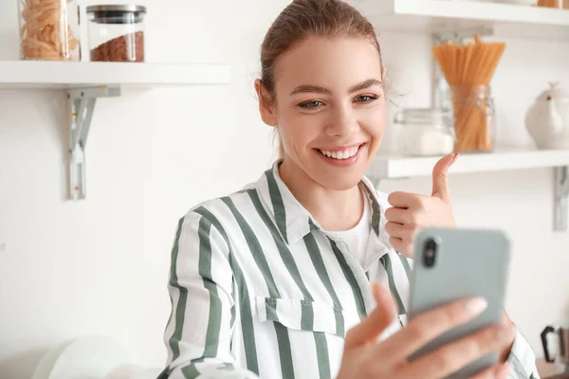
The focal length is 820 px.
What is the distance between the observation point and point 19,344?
4.59 feet

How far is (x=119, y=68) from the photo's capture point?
4.06ft

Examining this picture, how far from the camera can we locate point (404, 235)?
1154mm

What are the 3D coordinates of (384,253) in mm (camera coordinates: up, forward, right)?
(-95, 1216, 149)

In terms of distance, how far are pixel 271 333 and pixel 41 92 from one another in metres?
0.61

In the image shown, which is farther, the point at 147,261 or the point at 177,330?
the point at 147,261

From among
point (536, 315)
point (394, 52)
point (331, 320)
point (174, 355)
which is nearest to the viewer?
point (174, 355)

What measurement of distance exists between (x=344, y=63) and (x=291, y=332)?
376 mm

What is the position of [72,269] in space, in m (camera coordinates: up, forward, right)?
(-0.14, 1.45, -0.38)

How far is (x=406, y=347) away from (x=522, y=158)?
1.22 meters

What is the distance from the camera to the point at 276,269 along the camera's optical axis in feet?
3.69

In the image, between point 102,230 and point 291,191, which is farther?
point 102,230

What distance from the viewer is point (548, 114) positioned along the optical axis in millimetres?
1931

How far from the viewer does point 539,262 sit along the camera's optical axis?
2.21 meters

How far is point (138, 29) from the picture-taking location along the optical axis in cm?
130

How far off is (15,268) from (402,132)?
2.70 ft

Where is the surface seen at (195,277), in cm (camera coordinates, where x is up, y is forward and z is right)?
(-11, 102, -11)

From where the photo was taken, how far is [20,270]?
4.59ft

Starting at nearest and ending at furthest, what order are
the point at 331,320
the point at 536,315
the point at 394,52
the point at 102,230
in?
1. the point at 331,320
2. the point at 102,230
3. the point at 394,52
4. the point at 536,315

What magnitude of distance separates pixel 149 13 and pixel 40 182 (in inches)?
14.5

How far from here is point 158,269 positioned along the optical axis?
1.55 metres

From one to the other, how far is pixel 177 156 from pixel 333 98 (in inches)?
20.2

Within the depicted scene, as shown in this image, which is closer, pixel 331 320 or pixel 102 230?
pixel 331 320
